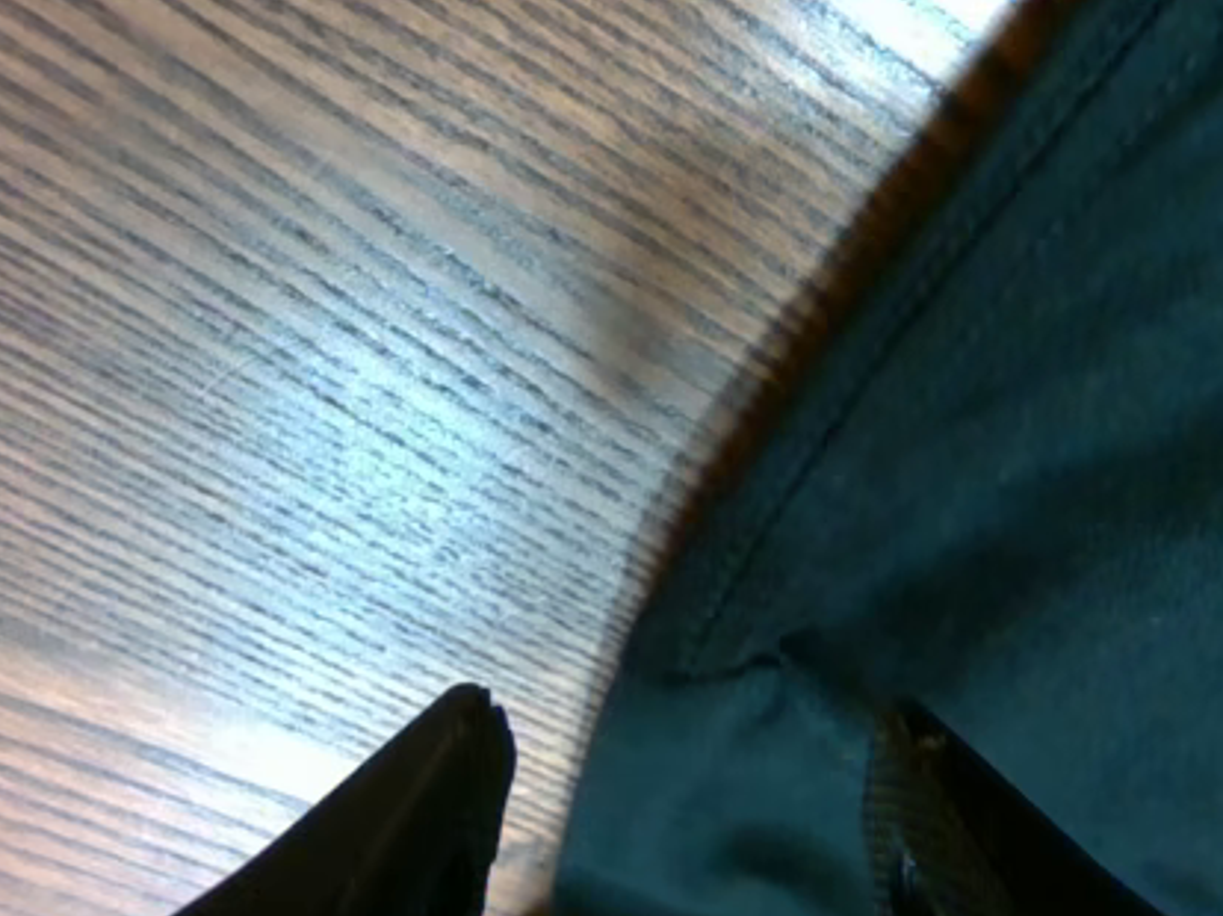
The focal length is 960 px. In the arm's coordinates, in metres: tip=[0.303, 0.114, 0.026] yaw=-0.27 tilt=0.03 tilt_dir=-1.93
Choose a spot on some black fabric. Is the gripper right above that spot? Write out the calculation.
Black fabric: pixel (1180, 500)
Where the gripper would land: (684, 525)
Error right in the image ≈ 0.065 m
Error up in the image ≈ 0.004 m
Image right, in the arm's axes = (cos(yaw), sin(yaw)) = (cos(-0.27), sin(-0.27)) = (0.964, -0.267)
Image up, in the arm's axes = (-sin(yaw), cos(yaw)) = (0.267, 0.964)
Move = error right × image right + error up × image up = 0.065 × (0.964, -0.267) + 0.004 × (0.267, 0.964) = (0.064, -0.013) m
New position = tip + move = (0.303, 0.114) + (0.064, -0.013) = (0.367, 0.101) m
Distance to move = √(0.064² + (-0.013)²) = 0.065 m
Lined up (within 0.02 m)? 0.065 ≥ 0.02, so no
